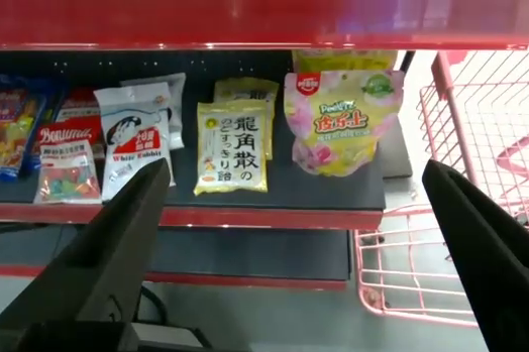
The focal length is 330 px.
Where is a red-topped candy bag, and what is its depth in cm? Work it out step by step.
Location: (67, 186)
Endpoints: (67, 120), (67, 203)
Span in pixels = 203 − 120 = 83 px
True span ≈ 16.0 cm
Distance = focal length × true span ÷ span in pixels = 330 × 16.0 ÷ 83 = 63.6 cm
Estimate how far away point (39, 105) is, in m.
0.664
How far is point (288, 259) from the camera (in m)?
0.946
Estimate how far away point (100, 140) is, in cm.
62.2
